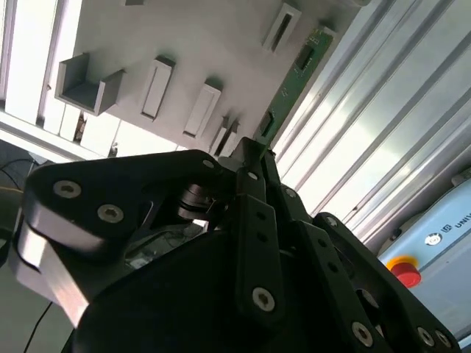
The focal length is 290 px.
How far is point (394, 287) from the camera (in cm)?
9.4
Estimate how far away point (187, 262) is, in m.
0.072
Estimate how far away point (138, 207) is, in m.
0.078
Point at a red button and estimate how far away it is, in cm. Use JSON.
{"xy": [405, 271], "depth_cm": 31.9}
